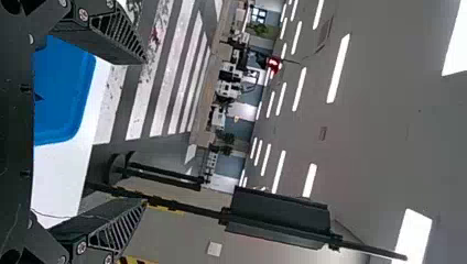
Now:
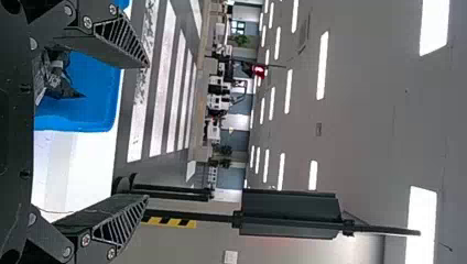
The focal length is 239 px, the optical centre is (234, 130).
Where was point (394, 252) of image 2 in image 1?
out of view
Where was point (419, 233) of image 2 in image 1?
[405, 258]
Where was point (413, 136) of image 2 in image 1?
[419, 158]
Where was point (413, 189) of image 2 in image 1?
[408, 212]
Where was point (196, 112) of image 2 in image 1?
[203, 97]
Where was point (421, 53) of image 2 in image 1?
[444, 73]
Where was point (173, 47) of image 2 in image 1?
[188, 29]
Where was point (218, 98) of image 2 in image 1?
[228, 85]
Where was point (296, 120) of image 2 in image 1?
[302, 120]
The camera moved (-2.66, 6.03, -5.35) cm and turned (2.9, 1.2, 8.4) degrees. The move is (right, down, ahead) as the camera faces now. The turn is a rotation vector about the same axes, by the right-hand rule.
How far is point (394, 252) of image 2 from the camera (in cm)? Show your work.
In image 1: out of view, so can't triangulate
Depth ≈ 222.4 cm
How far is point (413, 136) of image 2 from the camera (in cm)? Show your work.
In image 1: (419, 158)
Lens distortion: small
Without the rotation = (419, 158) rotated by (-2.9, -1.2, -8.4) degrees = (415, 143)
Parallax in y = 143 - 136 = 7 px, too small to triangulate
Depth ≈ 214.8 cm
